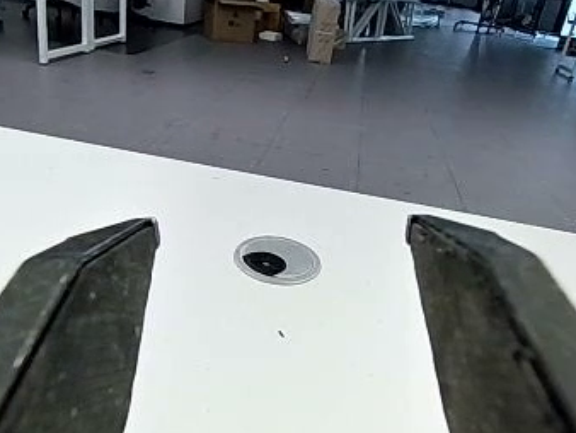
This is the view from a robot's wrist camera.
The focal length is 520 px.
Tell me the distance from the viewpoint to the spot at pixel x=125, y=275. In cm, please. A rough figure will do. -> 9 centimetres.
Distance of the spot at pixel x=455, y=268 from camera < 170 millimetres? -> Yes.
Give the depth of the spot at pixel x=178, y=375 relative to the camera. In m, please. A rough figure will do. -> 0.25 metres.
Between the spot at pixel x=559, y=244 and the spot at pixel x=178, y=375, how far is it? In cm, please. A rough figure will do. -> 32 centimetres.
